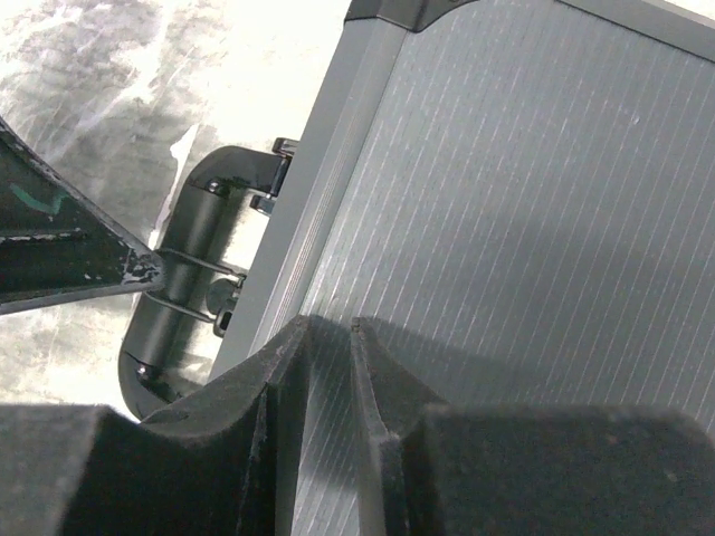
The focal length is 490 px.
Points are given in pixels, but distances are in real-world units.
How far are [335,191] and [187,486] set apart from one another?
0.372ft

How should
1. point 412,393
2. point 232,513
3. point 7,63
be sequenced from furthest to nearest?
1. point 7,63
2. point 412,393
3. point 232,513

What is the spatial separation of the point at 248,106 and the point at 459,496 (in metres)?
0.249

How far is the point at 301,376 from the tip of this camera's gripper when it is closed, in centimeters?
2.5

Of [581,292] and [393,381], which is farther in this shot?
[581,292]

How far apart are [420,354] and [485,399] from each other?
0.082 ft

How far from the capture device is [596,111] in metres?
0.156

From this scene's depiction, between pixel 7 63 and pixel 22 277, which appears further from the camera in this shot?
pixel 7 63

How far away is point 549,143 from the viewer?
0.155 m

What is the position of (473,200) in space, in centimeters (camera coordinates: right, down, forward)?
(3.6, -2.1, 15.4)

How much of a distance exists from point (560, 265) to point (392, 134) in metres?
0.068

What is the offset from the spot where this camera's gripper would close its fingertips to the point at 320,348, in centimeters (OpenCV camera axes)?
(-0.3, 0.7, 0.3)

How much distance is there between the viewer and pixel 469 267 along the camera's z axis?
154 millimetres

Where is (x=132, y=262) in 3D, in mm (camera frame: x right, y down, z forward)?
(-88, -2, 187)

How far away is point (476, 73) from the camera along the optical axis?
0.506 ft

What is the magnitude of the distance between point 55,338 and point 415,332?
0.655 feet

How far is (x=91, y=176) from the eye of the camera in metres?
0.247

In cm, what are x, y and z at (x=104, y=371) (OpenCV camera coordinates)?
(-13.2, 5.4, 24.8)

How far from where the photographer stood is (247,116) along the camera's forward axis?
25.0 centimetres

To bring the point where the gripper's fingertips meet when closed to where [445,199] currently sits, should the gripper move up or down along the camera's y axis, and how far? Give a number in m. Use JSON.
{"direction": "up", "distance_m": 0.040}

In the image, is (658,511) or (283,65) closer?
(658,511)

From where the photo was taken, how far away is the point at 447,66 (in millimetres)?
154

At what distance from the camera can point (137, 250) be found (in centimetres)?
18.8

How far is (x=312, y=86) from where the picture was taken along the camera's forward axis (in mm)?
251

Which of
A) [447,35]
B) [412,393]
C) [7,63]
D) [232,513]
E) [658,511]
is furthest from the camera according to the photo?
[7,63]

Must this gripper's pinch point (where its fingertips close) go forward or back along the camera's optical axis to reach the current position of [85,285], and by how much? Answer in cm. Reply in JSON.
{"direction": "forward", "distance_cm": 2.8}

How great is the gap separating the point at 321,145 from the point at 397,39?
0.136ft
